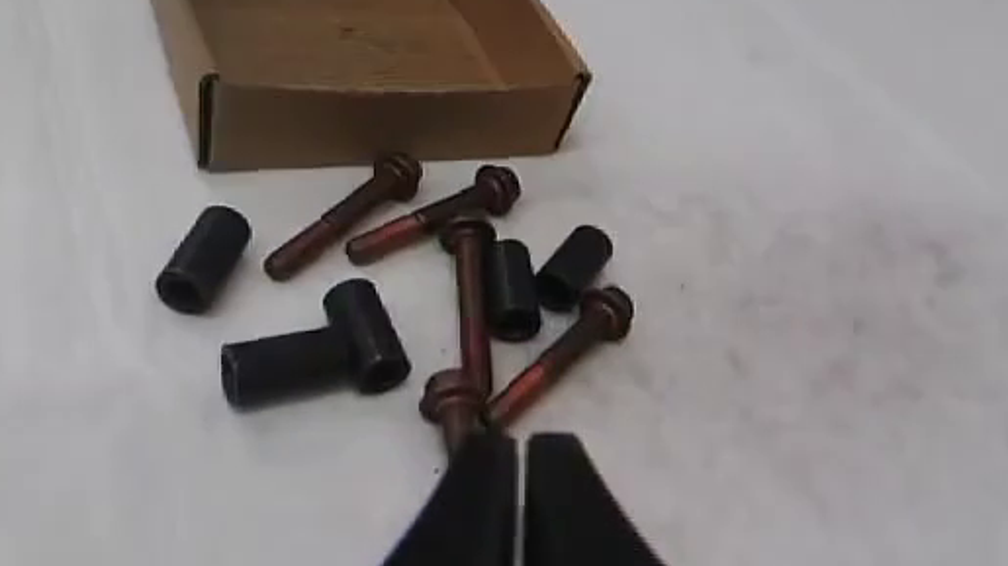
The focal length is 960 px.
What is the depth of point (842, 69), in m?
0.549
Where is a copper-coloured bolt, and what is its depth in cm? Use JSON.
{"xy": [494, 192], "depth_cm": 36.0}
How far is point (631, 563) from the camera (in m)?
0.085
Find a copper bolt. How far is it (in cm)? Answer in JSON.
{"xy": [398, 173], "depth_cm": 35.4}
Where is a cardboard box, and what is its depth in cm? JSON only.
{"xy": [341, 22], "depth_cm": 43.9}
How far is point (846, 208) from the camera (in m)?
0.441
